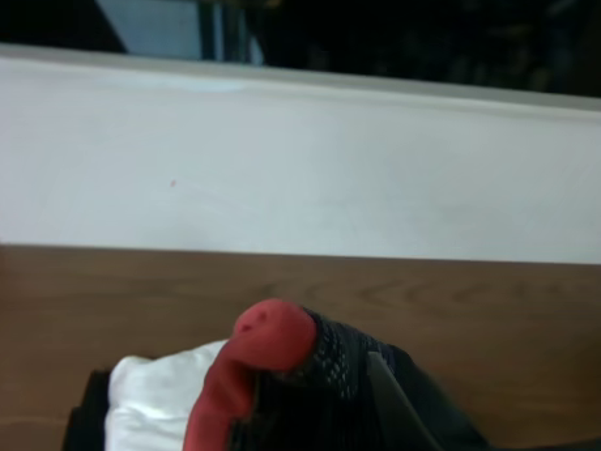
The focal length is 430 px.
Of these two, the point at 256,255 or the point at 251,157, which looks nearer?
the point at 251,157

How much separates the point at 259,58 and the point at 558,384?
776 millimetres

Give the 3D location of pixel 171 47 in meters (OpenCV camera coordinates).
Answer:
(-0.213, -0.298, 0.732)

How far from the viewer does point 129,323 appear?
0.770 meters

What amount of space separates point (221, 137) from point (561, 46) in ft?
2.080

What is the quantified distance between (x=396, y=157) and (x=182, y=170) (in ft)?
1.268

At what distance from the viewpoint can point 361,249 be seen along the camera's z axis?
0.906 m

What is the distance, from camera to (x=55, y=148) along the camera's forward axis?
2.493 ft

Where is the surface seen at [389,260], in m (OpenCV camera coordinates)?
(0.197, 0.077, 0.913)

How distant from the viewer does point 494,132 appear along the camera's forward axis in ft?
2.363

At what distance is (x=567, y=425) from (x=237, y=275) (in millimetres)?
642

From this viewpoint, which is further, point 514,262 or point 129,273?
point 514,262

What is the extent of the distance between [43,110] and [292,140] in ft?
1.294

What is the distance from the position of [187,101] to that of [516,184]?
62.3 centimetres

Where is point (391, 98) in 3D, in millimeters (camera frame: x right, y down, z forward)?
(151, -209, 687)

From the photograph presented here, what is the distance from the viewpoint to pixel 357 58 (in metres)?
0.742

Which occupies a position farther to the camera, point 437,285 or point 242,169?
point 437,285

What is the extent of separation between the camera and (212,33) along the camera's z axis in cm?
71.7

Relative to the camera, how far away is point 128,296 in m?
0.814

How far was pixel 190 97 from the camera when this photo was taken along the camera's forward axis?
27.37 inches

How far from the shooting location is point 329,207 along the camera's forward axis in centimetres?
83.5
